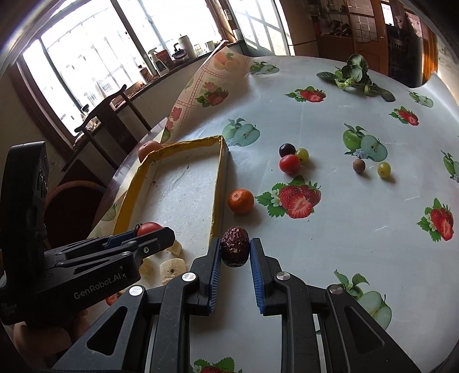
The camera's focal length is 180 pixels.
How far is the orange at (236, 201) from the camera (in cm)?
24.0
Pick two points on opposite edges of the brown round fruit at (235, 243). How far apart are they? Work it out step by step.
Real size ≈ 2.9 cm
Opposite edges: (235, 226), (235, 267)
Size in pixels = 267 − 226 = 41 px
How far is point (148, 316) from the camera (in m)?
0.061
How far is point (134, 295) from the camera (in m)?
0.062
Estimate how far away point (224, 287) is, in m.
0.198
